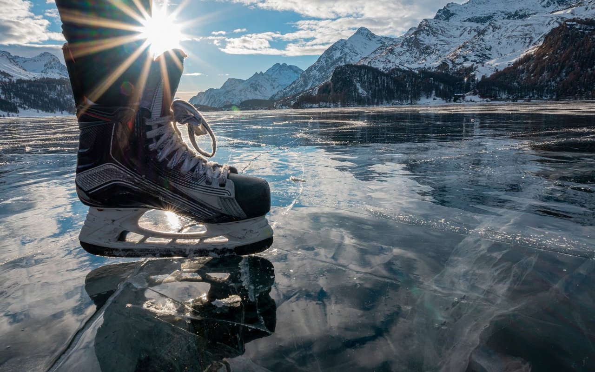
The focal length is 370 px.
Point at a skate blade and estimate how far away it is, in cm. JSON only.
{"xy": [169, 244], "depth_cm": 53.3}
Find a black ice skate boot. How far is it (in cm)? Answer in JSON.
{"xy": [160, 172], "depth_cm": 56.1}
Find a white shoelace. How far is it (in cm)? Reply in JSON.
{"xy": [182, 148], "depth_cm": 59.4}
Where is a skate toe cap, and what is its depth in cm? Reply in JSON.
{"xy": [252, 195], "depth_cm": 55.9}
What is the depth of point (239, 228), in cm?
55.7
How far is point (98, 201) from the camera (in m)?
0.55
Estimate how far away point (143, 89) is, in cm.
55.1
